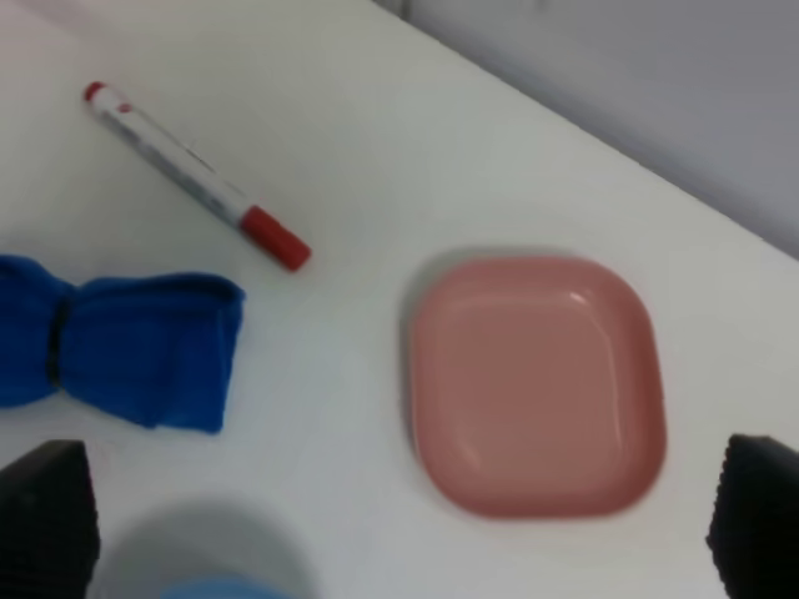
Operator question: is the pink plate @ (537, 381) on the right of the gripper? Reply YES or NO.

YES.

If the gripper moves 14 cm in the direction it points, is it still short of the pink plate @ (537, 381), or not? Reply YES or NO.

YES.

